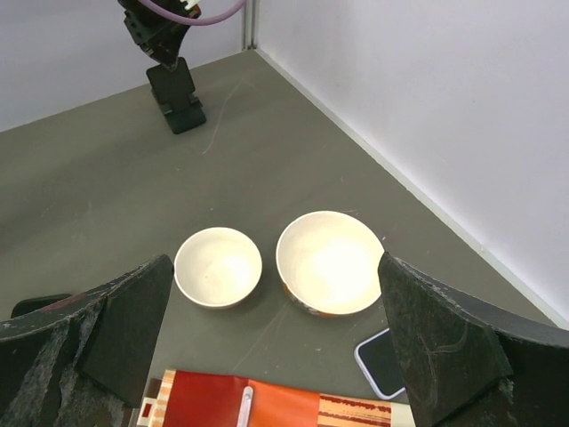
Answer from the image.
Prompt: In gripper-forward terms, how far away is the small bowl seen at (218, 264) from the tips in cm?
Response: Approximately 19.6 cm.

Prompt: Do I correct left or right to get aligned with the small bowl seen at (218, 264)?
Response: Left.

